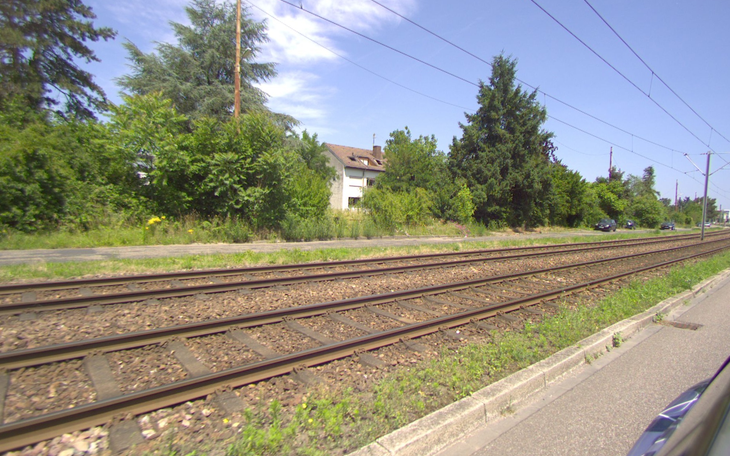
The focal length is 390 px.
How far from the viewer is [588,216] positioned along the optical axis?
154 feet

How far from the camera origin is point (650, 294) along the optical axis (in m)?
7.34

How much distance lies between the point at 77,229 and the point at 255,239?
20.7 feet

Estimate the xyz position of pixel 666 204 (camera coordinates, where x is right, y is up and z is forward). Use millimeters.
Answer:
(56065, 4187, 73300)

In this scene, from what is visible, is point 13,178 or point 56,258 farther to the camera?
point 13,178

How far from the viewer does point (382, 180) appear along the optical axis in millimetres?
41968

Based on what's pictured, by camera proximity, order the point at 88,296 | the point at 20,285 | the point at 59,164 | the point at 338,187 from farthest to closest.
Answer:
the point at 338,187
the point at 59,164
the point at 20,285
the point at 88,296

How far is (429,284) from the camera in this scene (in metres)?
8.16

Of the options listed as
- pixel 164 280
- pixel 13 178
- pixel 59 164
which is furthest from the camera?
pixel 59 164

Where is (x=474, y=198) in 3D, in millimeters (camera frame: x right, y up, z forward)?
(8654, 2228, 30925)

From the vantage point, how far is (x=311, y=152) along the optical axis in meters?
43.2

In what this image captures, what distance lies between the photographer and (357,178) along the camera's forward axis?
53.3 m

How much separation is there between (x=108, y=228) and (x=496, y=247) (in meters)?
15.1

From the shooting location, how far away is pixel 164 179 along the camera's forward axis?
14920 mm

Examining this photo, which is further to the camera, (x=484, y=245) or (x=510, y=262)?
(x=484, y=245)

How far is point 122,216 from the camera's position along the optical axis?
14622 millimetres

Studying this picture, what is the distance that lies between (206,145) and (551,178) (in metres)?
28.2

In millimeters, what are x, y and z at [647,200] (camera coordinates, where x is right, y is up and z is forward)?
(49278, 4673, 68530)

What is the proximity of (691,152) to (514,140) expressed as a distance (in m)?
15.5

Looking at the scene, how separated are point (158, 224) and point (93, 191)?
258 cm

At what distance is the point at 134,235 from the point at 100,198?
2.57 m

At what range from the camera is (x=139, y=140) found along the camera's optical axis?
48.8 ft
